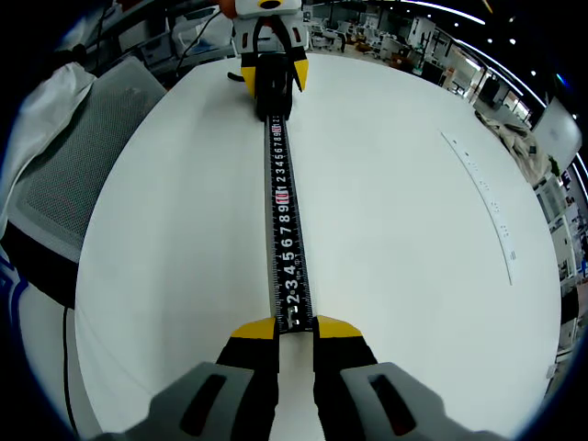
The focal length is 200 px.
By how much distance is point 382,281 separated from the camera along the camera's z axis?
0.14 meters

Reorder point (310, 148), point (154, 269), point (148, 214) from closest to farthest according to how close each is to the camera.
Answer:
point (154, 269), point (148, 214), point (310, 148)

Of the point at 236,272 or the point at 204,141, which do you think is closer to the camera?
the point at 236,272

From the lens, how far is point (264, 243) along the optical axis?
152 millimetres

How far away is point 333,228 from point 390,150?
14.4 centimetres

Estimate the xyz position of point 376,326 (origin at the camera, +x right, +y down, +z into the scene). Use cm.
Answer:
(6.0, 7.6, 12.6)

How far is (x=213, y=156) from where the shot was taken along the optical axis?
0.19m

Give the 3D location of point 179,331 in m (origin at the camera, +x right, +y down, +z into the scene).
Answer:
(-0.092, 0.081, 0.115)

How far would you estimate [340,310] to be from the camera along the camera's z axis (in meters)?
0.13

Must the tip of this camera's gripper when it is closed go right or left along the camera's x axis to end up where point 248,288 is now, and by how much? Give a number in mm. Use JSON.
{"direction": "left", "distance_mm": 40}

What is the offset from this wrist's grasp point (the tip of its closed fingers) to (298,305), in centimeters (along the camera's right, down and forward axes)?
(-0.4, -1.1, -0.8)

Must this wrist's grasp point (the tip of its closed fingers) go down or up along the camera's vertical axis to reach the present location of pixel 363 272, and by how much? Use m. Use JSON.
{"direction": "up", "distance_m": 0.026}

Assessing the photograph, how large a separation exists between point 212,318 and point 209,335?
1.4 centimetres

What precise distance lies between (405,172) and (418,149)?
71 mm

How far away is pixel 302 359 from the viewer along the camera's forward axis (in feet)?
0.37

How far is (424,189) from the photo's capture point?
7.50 inches

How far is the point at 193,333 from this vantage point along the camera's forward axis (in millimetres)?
116

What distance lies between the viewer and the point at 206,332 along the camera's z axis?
118mm

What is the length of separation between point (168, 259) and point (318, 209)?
0.14 meters

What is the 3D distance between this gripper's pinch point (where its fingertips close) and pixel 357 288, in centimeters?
4.7

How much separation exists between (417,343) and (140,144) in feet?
1.40

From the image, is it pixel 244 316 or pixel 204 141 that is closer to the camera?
pixel 244 316

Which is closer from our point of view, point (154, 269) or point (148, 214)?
point (154, 269)

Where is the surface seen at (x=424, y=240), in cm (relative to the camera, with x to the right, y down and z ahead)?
(12.4, 1.3, 16.1)

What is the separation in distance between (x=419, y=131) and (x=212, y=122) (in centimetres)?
32.4

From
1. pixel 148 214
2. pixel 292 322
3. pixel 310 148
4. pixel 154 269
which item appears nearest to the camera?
pixel 292 322

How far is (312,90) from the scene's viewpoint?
0.925 feet
